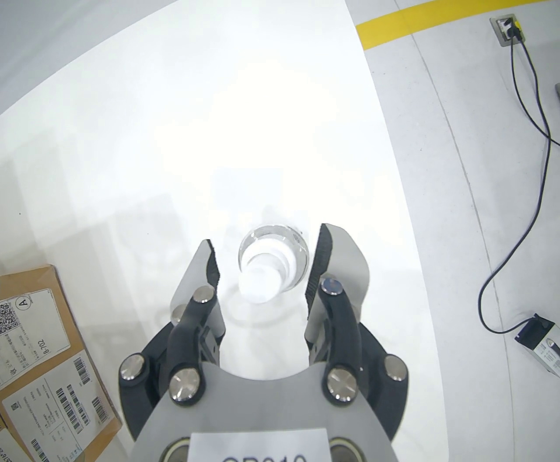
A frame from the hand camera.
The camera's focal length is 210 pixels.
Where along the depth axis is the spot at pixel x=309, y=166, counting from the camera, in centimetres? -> Approximately 19.7 centimetres
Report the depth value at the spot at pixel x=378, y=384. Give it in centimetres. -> Approximately 6.4 centimetres
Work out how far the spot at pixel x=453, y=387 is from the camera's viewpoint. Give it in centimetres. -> Approximately 74.8 centimetres
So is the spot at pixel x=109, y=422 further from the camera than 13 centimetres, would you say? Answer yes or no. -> Yes
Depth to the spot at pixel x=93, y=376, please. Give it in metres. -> Approximately 0.246 metres
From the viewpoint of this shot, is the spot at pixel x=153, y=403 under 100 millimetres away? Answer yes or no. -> Yes
